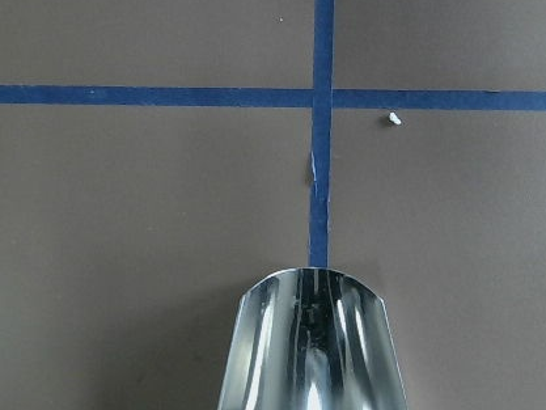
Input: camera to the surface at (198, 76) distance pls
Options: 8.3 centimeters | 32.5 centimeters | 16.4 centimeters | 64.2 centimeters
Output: 32.5 centimeters
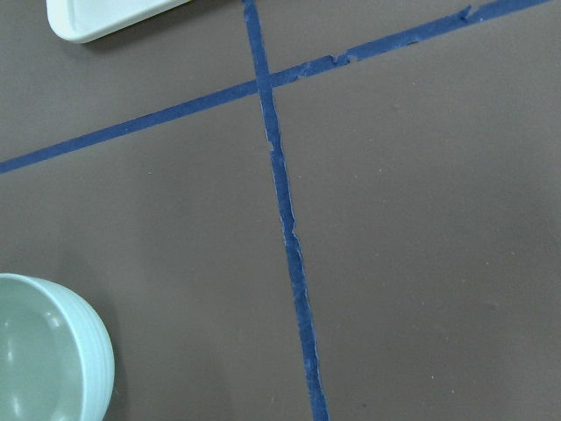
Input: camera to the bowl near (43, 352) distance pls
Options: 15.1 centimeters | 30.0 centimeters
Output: 30.0 centimeters
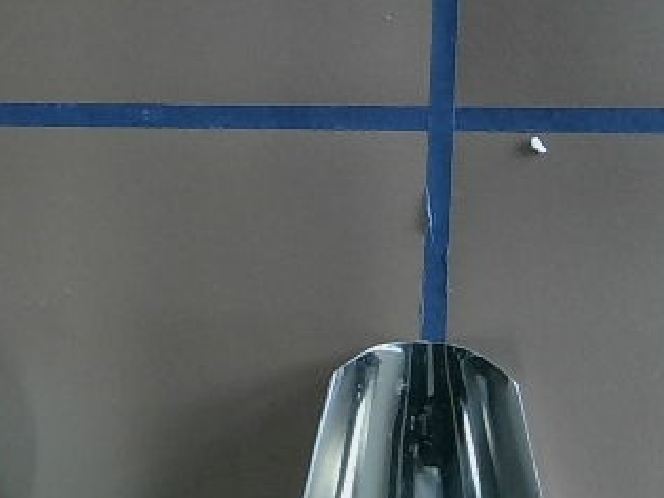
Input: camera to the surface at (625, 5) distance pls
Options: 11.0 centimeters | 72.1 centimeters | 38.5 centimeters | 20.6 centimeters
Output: 38.5 centimeters
